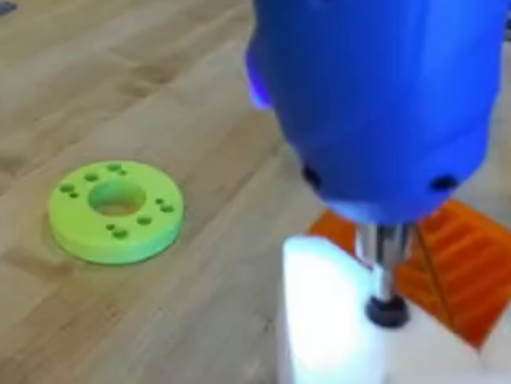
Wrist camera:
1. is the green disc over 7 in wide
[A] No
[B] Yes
A
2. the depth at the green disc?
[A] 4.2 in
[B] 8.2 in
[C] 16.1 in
C
